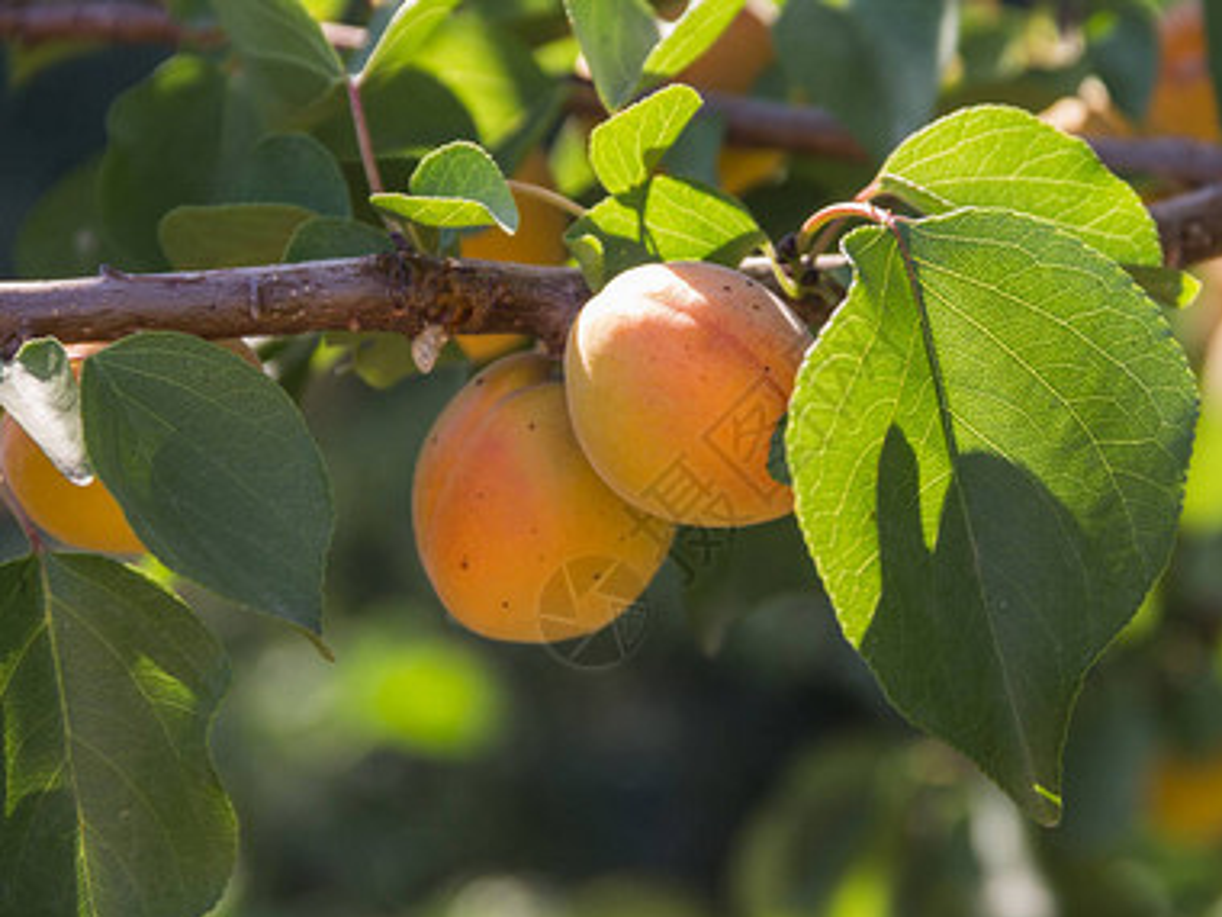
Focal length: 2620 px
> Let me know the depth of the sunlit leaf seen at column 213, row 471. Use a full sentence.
The sunlit leaf seen at column 213, row 471 is at a depth of 17.7 inches.
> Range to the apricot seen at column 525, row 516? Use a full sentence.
The apricot seen at column 525, row 516 sits 19.0 inches from the camera.
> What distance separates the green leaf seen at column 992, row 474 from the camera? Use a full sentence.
The distance from the camera to the green leaf seen at column 992, row 474 is 17.7 inches.
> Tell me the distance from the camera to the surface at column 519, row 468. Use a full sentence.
The surface at column 519, row 468 appears at a camera distance of 19.0 inches.
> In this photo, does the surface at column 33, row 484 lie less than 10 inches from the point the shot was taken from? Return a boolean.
False
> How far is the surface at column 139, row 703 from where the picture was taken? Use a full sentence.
From where the picture was taken, the surface at column 139, row 703 is about 18.3 inches away.
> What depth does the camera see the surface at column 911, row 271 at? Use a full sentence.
By my estimate, the surface at column 911, row 271 is 17.7 inches from the camera.
